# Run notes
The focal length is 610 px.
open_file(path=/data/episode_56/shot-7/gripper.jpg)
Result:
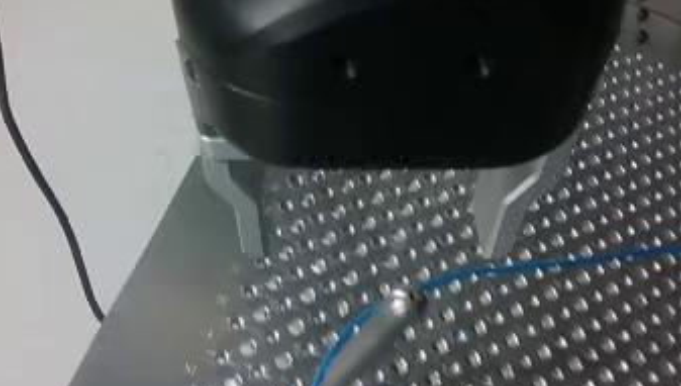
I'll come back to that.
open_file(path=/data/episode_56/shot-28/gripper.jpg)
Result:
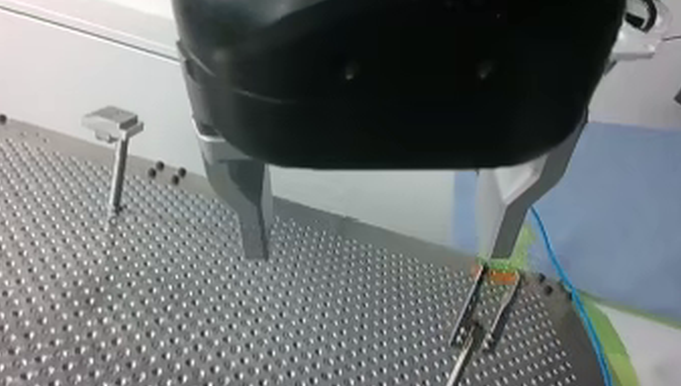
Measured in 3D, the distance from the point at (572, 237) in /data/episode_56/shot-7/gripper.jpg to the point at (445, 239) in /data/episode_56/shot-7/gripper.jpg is 0.090 m.
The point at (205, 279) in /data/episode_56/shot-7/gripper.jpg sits 0.327 m from the camera.
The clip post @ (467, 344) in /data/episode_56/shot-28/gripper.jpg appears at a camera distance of 0.420 m.
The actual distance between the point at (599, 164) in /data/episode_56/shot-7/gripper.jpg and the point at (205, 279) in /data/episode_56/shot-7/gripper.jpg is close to 0.292 m.
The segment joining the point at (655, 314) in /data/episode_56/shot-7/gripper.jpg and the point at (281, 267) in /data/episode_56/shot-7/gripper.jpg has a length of 0.237 m.
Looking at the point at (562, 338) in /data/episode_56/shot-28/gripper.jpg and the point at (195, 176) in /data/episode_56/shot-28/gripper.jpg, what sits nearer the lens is the point at (562, 338) in /data/episode_56/shot-28/gripper.jpg.
